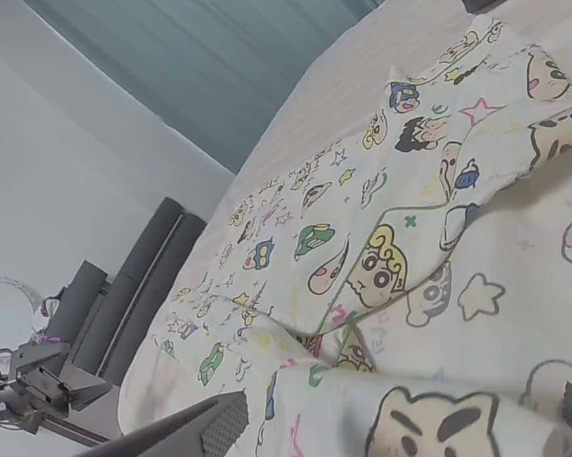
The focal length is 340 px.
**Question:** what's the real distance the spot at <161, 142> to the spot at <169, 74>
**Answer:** 0.49 m

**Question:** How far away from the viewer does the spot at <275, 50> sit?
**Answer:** 1.74 m

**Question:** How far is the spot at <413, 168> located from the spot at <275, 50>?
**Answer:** 1.76 m

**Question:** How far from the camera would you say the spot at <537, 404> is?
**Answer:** 0.08 m

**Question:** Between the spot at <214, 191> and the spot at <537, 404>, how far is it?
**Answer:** 2.58 m

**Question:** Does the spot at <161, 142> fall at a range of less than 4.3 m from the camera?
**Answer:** yes

